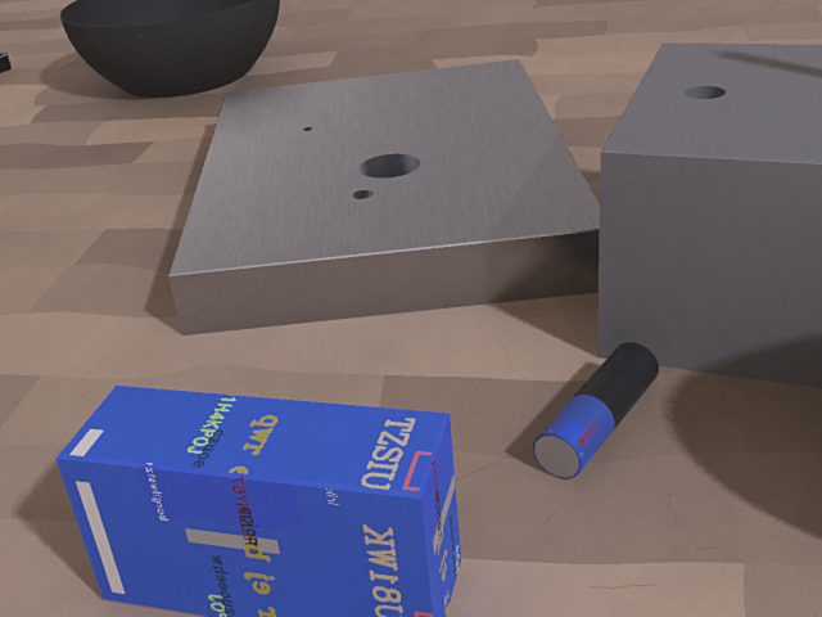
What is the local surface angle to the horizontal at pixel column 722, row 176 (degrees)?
90
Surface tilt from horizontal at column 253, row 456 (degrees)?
0
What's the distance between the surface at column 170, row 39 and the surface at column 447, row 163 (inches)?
9.1
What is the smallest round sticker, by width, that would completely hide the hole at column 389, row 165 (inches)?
1.0
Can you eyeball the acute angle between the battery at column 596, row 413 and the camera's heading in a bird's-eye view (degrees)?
38
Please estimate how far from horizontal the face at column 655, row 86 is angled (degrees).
0
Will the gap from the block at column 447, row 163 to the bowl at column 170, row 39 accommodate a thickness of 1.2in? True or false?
True.
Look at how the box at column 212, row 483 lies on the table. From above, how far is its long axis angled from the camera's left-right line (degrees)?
14
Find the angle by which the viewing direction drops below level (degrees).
31
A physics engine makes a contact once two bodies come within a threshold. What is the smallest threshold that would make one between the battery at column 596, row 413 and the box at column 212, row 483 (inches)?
1.5
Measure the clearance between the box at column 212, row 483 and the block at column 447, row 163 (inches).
3.8
